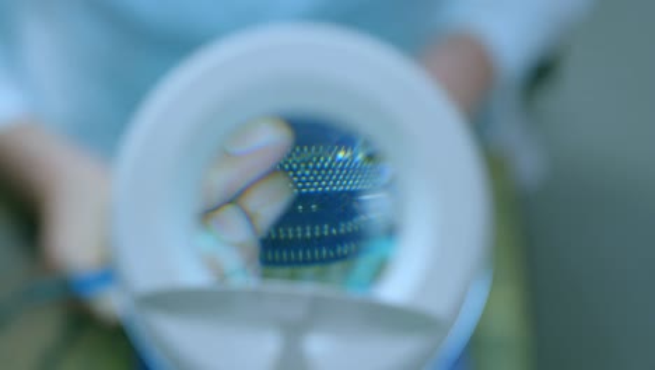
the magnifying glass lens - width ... 0.118 m
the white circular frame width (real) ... 0.224 m
